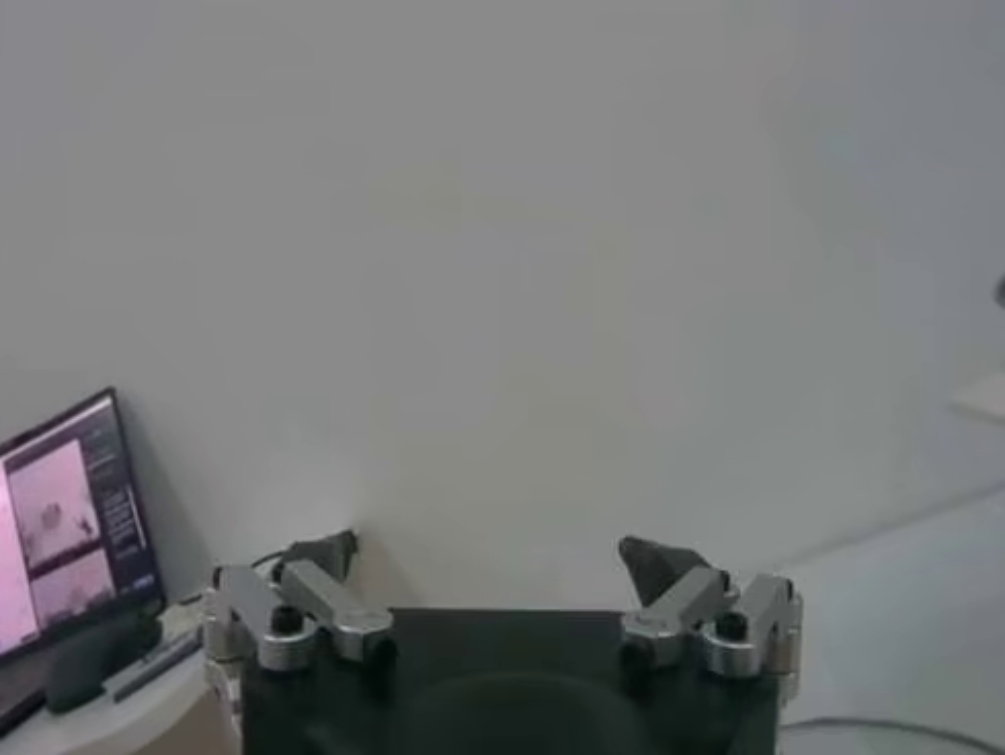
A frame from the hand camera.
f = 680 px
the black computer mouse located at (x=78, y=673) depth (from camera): 46 cm.
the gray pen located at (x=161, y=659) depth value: 44 cm.
